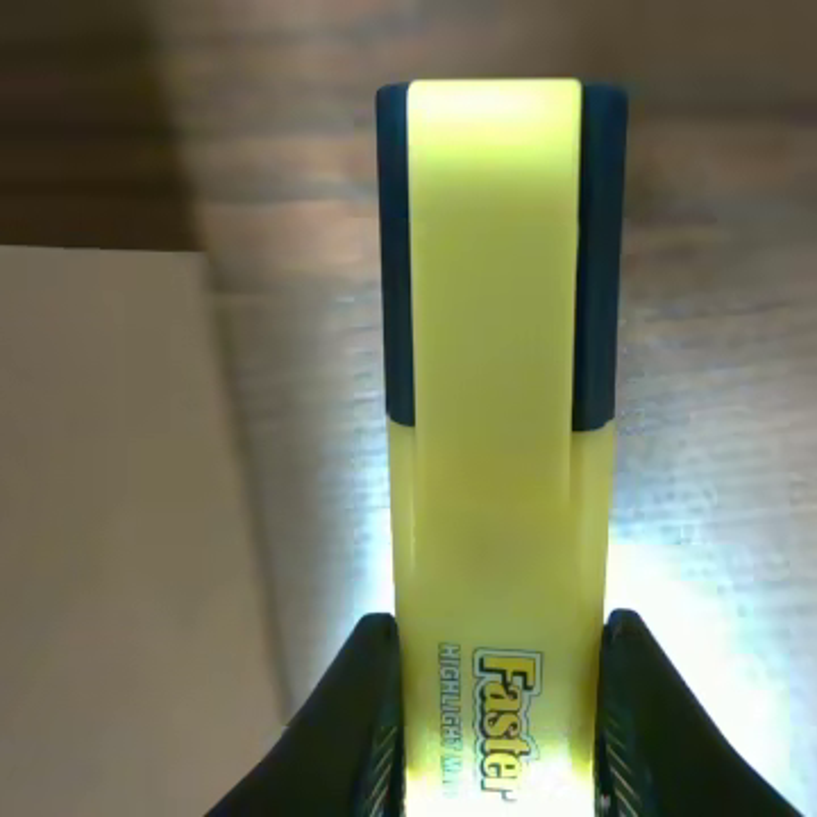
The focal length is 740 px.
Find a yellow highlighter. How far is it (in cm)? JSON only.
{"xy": [502, 148], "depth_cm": 6.7}
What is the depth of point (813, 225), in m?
0.146
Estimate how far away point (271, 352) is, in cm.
16.7
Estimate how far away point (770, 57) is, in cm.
14.1
